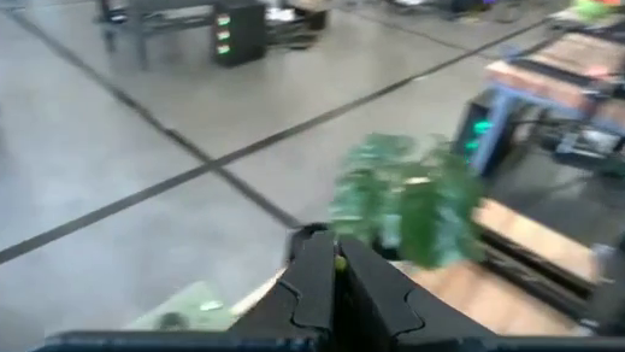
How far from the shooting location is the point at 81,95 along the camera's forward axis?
2851mm

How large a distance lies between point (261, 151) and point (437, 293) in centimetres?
205.0

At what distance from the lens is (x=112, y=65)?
132.80 inches

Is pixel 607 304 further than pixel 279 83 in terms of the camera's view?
No

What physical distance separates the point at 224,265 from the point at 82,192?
2.967 feet

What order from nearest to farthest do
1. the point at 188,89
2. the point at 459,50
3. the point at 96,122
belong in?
the point at 96,122, the point at 188,89, the point at 459,50

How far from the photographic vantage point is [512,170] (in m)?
2.369

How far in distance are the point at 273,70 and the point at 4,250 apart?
265.3cm

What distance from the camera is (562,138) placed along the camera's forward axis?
95.66 inches

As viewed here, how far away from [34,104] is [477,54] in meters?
4.403

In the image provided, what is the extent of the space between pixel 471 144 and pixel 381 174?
5.664 feet

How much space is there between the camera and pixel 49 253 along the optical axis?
1621 mm

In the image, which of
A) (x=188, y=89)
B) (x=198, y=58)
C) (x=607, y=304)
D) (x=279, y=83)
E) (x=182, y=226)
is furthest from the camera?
(x=198, y=58)

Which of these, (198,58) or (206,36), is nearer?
(198,58)

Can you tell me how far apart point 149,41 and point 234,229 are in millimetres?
2826

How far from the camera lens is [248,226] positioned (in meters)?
1.948

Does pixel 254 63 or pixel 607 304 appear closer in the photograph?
pixel 607 304

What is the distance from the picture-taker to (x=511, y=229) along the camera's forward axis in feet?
2.288

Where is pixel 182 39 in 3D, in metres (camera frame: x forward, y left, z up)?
(4.080, 1.372, 1.436)

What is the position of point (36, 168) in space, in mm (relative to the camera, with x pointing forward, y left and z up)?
(2083, 1531, 44)

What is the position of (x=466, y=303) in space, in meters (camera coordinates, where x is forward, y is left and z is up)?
(0.558, -0.220, -0.182)

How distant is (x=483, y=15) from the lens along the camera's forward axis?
18.374 feet

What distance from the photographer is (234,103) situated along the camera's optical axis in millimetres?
3064
